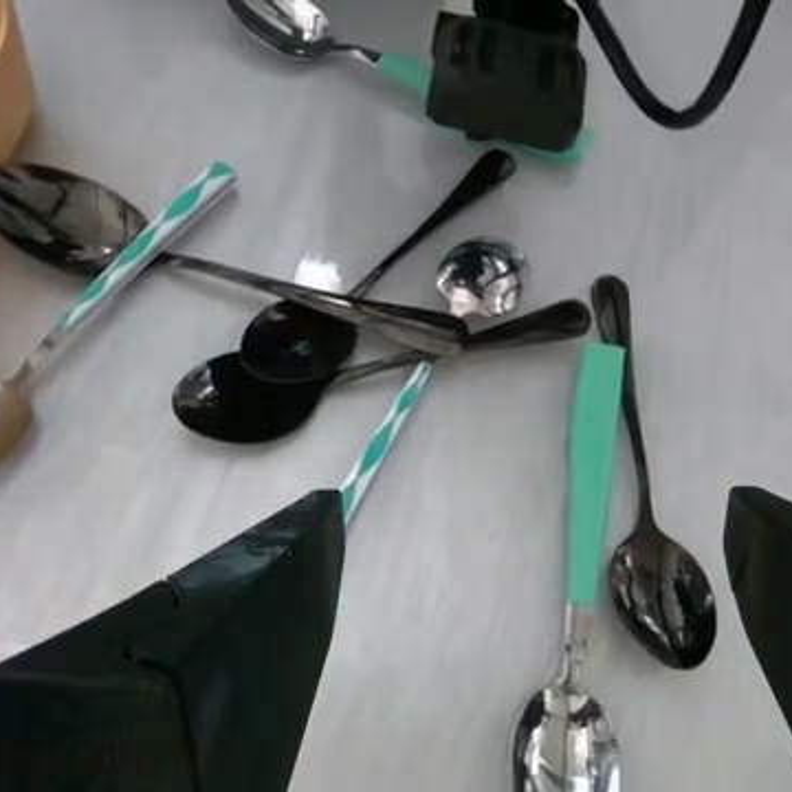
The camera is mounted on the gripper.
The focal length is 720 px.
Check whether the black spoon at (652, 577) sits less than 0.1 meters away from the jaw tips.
nope
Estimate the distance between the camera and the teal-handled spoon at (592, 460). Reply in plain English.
0.286 meters from the camera.
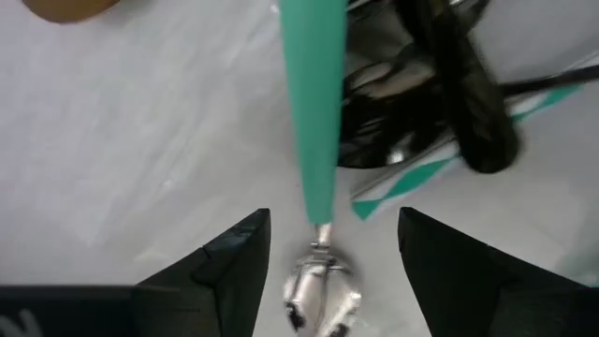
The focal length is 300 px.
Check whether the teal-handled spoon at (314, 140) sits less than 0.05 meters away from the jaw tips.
yep
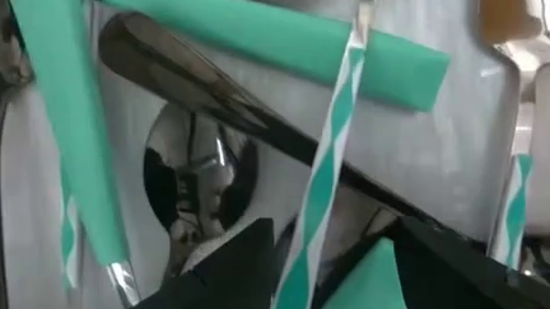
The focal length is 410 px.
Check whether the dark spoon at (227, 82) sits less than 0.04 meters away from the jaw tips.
nope
